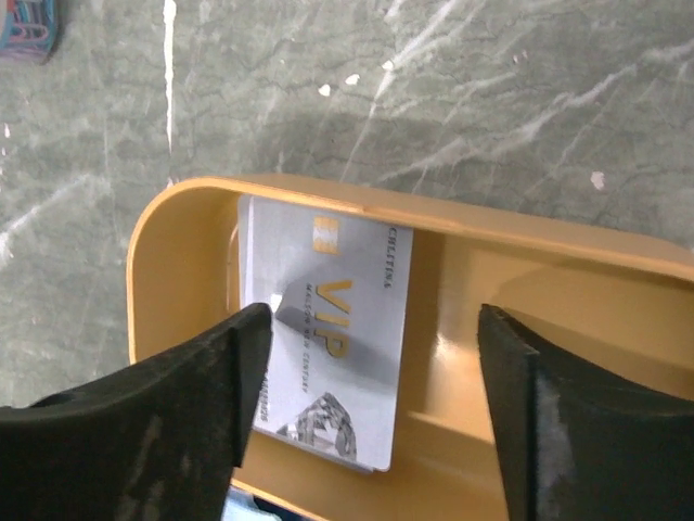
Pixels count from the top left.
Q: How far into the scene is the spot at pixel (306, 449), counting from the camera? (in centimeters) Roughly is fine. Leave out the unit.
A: 17
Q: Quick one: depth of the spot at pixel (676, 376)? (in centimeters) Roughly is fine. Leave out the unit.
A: 13
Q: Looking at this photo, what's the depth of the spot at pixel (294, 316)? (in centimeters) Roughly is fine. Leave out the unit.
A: 16
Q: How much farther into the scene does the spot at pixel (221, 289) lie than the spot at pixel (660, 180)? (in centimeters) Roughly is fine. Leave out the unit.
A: 7
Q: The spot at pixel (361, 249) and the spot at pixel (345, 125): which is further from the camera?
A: spot at pixel (345, 125)
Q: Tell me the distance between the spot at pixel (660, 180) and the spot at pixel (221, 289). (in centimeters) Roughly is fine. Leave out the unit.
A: 16
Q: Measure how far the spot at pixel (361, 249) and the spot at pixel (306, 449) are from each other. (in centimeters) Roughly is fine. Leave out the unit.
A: 8
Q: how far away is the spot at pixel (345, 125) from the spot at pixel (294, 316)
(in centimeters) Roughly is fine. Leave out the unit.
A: 7
